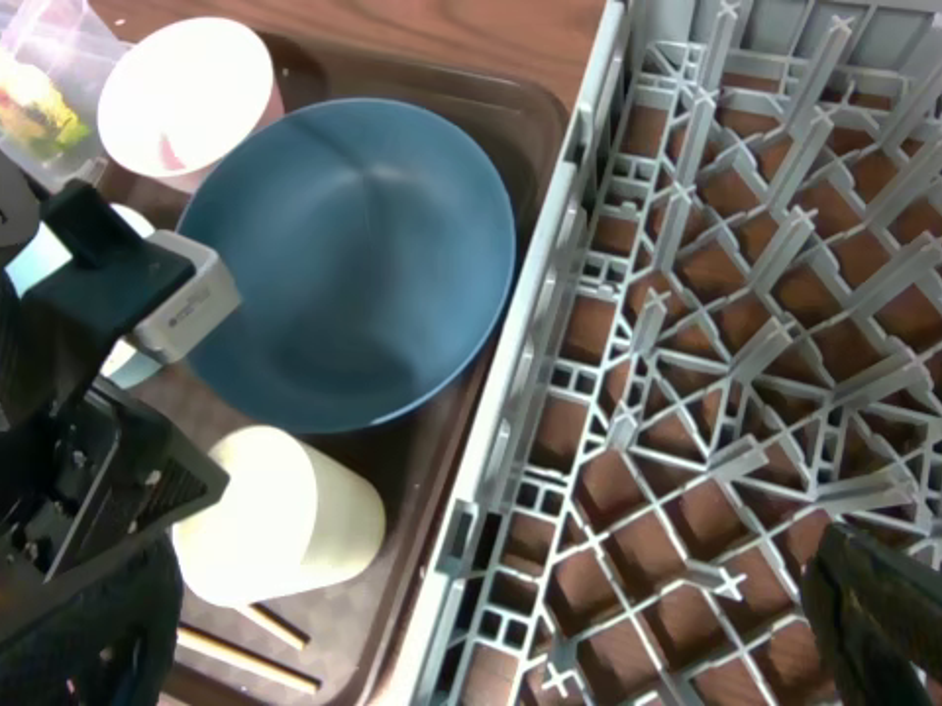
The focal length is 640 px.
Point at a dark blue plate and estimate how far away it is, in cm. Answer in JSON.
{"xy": [352, 255], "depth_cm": 40.5}
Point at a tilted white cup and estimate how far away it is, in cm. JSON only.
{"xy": [283, 520], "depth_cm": 26.7}
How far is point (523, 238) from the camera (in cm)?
39.0
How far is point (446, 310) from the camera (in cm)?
37.8
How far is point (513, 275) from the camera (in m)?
0.342
